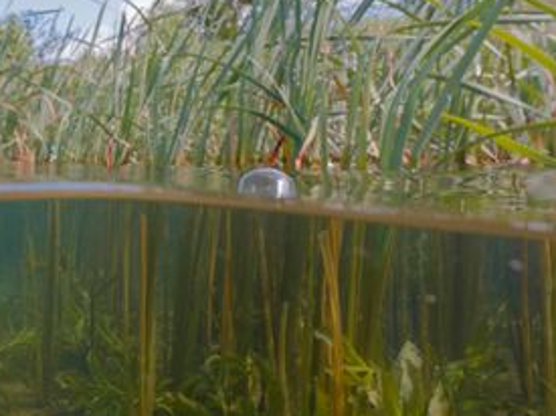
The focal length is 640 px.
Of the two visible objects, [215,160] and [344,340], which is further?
[215,160]

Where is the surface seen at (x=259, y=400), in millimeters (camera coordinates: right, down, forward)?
(-92, 692, 2460)

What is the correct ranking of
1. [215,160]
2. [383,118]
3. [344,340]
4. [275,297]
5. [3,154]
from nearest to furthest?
1. [344,340]
2. [275,297]
3. [383,118]
4. [215,160]
5. [3,154]

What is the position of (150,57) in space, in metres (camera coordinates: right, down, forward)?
(-0.68, -0.80, 3.31)

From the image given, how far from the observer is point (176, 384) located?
2522 millimetres

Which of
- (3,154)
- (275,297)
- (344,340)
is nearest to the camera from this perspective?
(344,340)

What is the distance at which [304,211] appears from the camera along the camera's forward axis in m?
2.23

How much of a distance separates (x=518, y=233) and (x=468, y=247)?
0.24m

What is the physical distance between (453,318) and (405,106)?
845mm

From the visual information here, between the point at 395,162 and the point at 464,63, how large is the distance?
562 mm

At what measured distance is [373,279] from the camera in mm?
2240

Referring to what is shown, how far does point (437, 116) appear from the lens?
8.37 feet

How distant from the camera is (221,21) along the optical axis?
3242 millimetres

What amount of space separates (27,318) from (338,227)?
84.2 inches

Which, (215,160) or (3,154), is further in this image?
(3,154)

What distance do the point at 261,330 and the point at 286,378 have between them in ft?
0.81

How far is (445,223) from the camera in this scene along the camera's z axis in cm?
238

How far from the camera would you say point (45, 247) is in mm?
3412

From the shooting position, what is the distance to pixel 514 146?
287 centimetres

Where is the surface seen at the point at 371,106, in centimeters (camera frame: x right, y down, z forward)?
(37, -46, 299)

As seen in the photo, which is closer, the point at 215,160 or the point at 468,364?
the point at 468,364

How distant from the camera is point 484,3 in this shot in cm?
220

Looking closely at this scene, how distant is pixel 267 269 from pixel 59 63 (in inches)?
123
